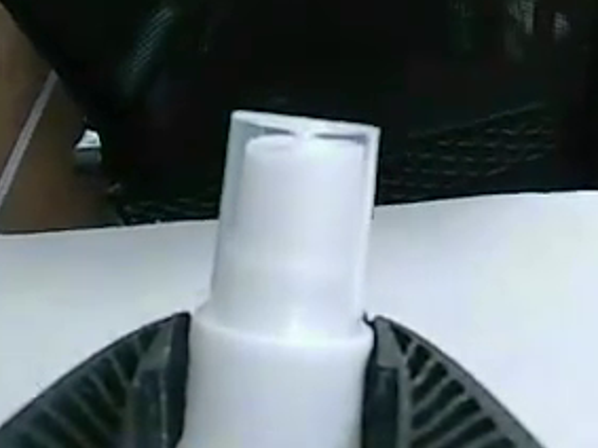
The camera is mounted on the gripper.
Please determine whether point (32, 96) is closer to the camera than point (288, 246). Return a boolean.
false
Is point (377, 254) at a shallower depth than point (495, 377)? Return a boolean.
false
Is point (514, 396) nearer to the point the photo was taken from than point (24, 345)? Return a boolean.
true
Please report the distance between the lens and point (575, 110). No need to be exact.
0.75 metres
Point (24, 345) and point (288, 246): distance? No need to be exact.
0.46 metres
